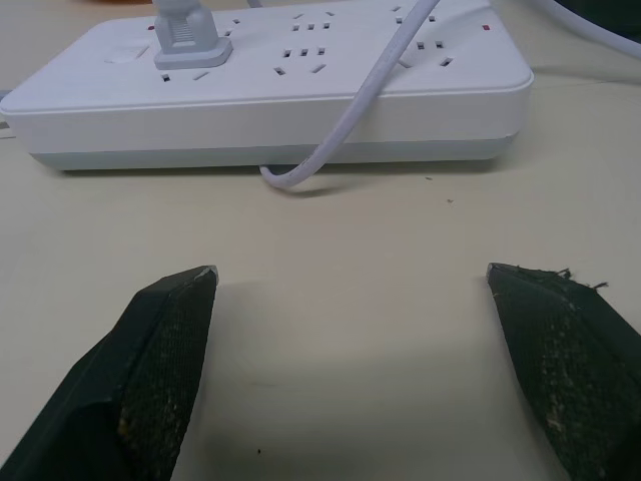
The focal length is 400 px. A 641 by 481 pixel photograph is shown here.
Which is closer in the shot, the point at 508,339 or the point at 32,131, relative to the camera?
the point at 508,339

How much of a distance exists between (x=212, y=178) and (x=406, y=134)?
0.08 meters

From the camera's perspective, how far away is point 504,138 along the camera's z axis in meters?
0.13

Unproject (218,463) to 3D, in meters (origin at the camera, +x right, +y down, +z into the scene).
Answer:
(-0.022, 0.048, 0.085)

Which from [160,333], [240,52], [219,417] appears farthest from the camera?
[240,52]

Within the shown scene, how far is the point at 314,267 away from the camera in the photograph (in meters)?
0.12

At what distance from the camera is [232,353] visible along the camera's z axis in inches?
4.01

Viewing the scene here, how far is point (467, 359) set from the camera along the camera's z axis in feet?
0.32

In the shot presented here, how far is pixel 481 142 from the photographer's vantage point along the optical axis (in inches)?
5.32

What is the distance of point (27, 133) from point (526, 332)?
0.592 feet

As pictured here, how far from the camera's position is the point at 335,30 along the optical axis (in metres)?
0.16

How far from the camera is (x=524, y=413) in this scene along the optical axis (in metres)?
0.09

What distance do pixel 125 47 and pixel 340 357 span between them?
16.5cm

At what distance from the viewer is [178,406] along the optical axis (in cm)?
7.4

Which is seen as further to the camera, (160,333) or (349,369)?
(349,369)

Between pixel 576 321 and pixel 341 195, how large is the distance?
9.0cm

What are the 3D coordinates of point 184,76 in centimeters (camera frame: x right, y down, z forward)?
(-5.1, -6.2, 14.6)

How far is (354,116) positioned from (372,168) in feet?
0.11

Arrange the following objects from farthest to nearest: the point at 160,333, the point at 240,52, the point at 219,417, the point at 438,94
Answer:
the point at 240,52
the point at 438,94
the point at 219,417
the point at 160,333

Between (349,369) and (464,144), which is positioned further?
(464,144)

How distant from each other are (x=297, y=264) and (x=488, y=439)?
0.07 m

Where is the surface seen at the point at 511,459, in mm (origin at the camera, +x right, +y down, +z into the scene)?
(40, 45, 81)

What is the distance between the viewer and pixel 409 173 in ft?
0.48
